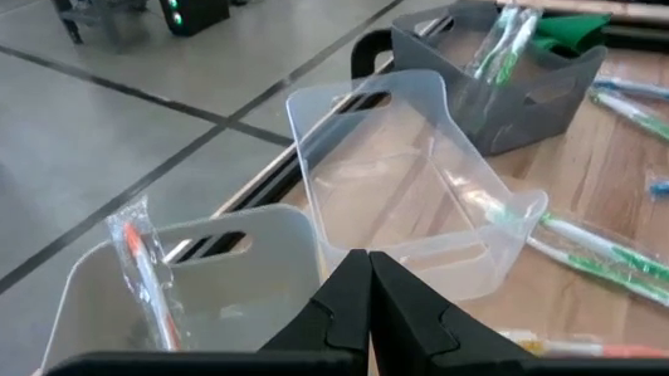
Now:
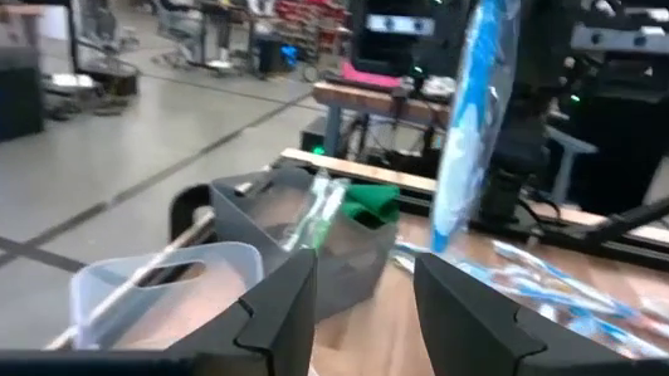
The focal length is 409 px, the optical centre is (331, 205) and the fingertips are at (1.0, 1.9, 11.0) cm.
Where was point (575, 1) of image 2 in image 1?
out of view
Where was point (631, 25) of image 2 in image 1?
out of view
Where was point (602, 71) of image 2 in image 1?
out of view
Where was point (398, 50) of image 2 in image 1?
out of view
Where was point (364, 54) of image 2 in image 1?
out of view
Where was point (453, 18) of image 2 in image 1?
out of view
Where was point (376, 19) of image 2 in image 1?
out of view
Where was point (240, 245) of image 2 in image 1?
[427, 71]
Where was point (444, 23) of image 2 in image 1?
out of view
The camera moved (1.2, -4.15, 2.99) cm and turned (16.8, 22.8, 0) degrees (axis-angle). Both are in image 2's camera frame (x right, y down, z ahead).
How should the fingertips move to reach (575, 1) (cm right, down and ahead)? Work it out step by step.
In image 1: out of view, so can't triangulate
Depth by eye ≈ 21.6 cm
Right of the camera ≈ 13.0 cm
Down from the camera ≈ -10.9 cm
Offset = (right, down, depth) - fingertips = (13.0, -10.9, 21.6) - (1.0, 1.9, 11.0) = (12.0, -12.8, 10.6) cm
If I closed now, would that point be between the fingertips? no
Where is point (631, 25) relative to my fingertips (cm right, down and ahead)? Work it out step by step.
In image 1: out of view, so can't triangulate
Depth by eye ≈ 22.4 cm
Right of the camera ≈ 16.7 cm
Down from the camera ≈ -10.0 cm
Offset = (right, down, depth) - fingertips = (16.7, -10.0, 22.4) - (1.0, 1.9, 11.0) = (15.7, -11.9, 11.4) cm
If I closed now, would that point be between the fingertips? no
